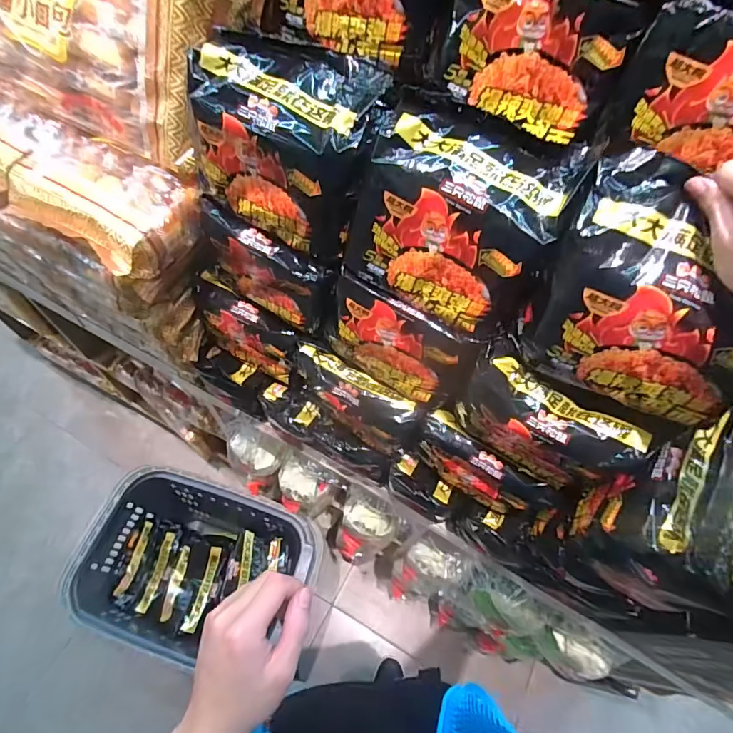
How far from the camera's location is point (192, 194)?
561 mm

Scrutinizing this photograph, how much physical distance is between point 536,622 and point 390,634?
1.828ft

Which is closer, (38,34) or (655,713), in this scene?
(38,34)

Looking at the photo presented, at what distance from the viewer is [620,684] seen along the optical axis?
980mm

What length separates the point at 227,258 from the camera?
1.963 ft

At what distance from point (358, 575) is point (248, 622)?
114.9 cm

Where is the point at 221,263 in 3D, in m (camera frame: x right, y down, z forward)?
(-0.203, -0.144, 0.613)

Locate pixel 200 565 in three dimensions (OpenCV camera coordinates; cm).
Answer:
(-40.5, 48.3, 106.3)

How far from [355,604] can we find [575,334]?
122.5 cm

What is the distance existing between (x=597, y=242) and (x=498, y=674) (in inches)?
54.01

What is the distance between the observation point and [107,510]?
3.462 ft

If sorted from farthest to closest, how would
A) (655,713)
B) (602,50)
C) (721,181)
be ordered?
(655,713)
(602,50)
(721,181)

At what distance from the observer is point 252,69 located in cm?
44.4

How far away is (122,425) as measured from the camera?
4.919ft

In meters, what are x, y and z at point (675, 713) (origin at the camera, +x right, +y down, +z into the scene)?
(0.887, 0.996, 1.255)

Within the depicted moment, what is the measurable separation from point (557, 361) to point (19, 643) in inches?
66.75

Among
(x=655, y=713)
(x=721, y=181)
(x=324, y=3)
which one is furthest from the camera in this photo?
(x=655, y=713)

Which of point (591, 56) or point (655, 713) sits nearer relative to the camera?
point (591, 56)

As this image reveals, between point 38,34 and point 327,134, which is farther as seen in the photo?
point 38,34

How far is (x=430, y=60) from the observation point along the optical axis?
0.469 m

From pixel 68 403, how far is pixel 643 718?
6.921 feet

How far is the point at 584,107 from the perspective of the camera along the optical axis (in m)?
0.436

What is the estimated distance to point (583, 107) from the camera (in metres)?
0.436
